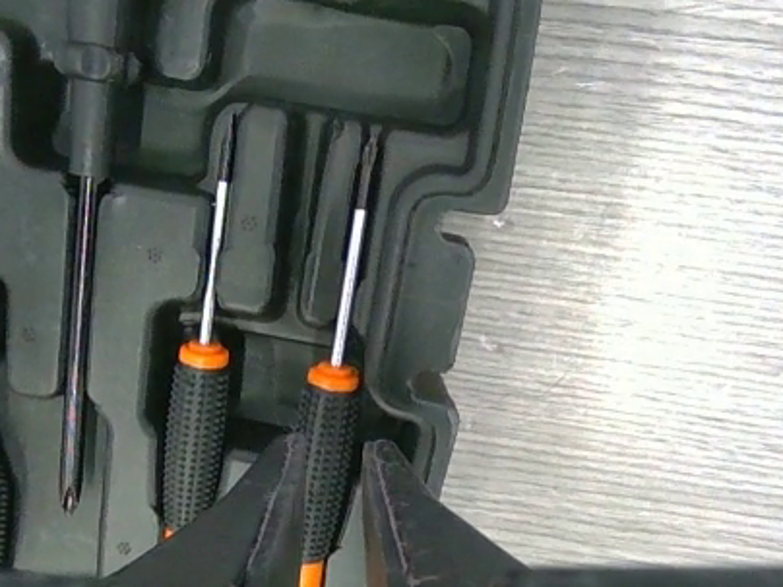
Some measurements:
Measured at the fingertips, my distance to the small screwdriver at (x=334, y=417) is 2 cm.
